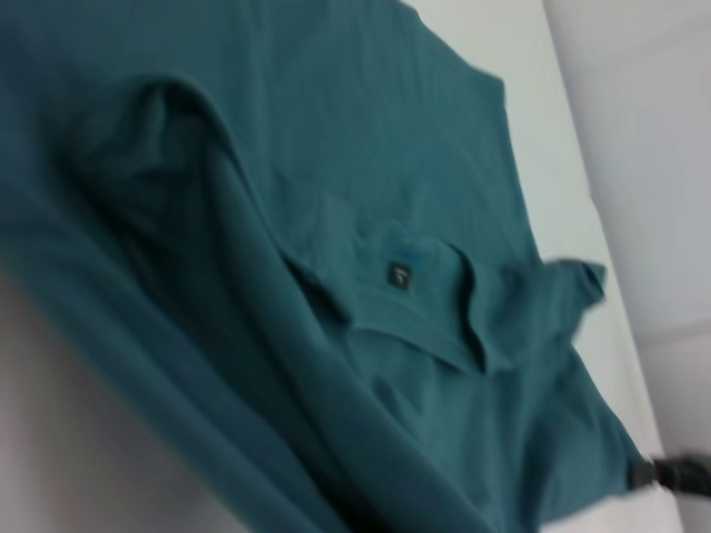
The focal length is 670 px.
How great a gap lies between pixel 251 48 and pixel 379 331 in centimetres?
16.0

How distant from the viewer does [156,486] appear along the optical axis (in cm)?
22.8

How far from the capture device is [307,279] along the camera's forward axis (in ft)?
1.031

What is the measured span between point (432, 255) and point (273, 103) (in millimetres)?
143

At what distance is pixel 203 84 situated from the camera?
1.000 ft

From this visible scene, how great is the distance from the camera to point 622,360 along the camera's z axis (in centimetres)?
76.3

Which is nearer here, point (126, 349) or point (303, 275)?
point (126, 349)

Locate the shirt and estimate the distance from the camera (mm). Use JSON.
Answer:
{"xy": [278, 222], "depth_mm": 314}

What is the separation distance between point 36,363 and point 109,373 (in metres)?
0.022

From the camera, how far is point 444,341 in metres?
0.410

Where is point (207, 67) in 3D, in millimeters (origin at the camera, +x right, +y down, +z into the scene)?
(-65, -94, 312)

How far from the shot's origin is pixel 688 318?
0.836m

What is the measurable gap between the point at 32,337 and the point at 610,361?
2.090ft

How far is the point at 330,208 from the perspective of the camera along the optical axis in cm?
35.1

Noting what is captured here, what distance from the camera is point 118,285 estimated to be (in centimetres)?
22.9

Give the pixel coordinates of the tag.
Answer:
(399, 275)

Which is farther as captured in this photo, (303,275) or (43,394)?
(303,275)

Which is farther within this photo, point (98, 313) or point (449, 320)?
point (449, 320)

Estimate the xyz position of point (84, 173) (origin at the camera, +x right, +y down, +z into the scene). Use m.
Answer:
(-0.091, -0.034, 0.235)
